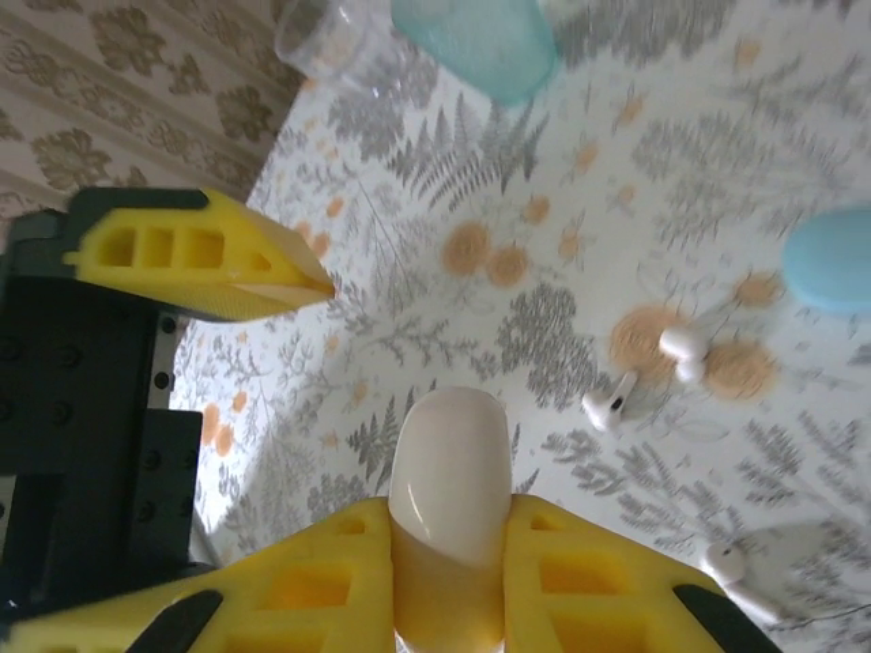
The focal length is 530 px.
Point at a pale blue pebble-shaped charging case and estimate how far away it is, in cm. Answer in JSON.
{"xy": [826, 252], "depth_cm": 20.6}
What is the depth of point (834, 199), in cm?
23.2
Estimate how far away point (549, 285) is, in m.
0.316
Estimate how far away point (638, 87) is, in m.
0.315
